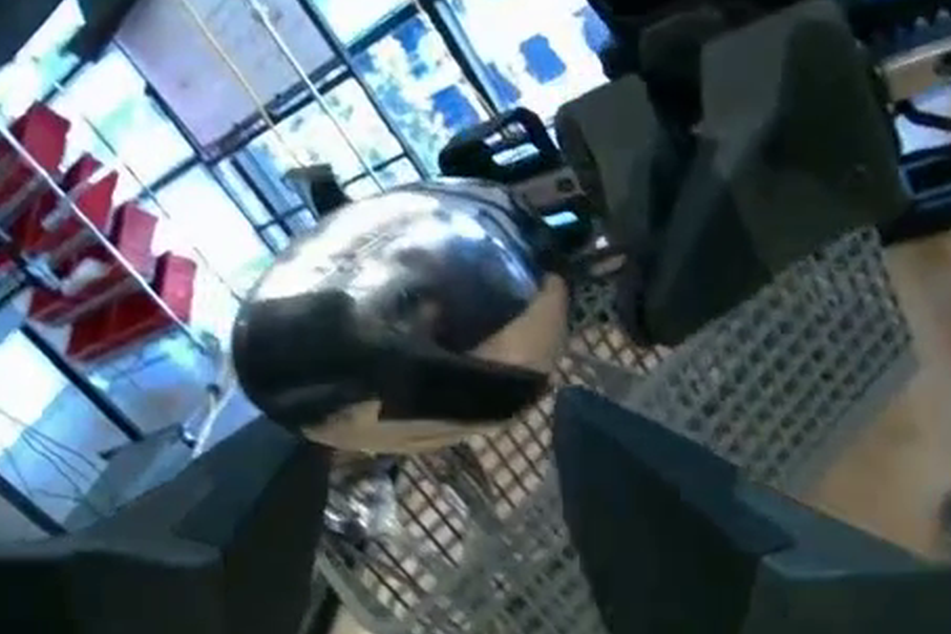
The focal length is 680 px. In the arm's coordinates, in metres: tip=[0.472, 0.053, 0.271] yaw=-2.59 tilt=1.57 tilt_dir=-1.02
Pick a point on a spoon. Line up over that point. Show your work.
Spoon: pixel (399, 324)
Spot straight below the gripper: (447, 416)
Gap right in the image ≈ 0.006 m (measured in the arm's xy plane; from this camera angle, the point appears left of the landing spot)
Gap up in the image ≈ -0.014 m (measured in the arm's xy plane; from this camera angle, the point appears above the landing spot)
Image right, in the arm's axes = (cos(yaw), sin(yaw)) = (cos(-2.59), sin(-2.59)) = (-0.852, -0.524)
Image up, in the arm's axes = (-sin(yaw), cos(yaw)) = (0.524, -0.852)
Move = gap right × image right + gap up × image up = 0.006 × (-0.852, -0.524) + (-0.014) × (0.524, -0.852) = (-0.012, 0.009) m
New position = tip + move = (0.472, 0.053) + (-0.012, 0.009) = (0.460, 0.062) m
Length of the move = √((-0.012)² + 0.009²) = 0.015 m
Already lined up (within 0.02 m)? 0.015 < 0.02, so yes
